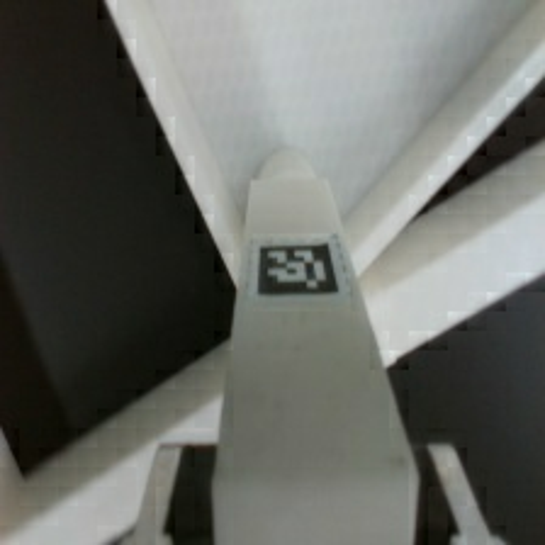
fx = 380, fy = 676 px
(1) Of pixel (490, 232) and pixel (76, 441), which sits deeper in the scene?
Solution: pixel (76, 441)
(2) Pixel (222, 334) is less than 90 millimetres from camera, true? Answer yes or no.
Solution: no
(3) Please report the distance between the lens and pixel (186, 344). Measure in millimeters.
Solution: 200 millimetres
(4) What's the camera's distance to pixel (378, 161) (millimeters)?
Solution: 182 millimetres
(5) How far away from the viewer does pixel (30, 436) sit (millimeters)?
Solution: 209 millimetres
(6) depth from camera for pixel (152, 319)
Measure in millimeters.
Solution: 197 millimetres
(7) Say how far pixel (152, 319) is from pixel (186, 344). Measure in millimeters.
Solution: 18 millimetres
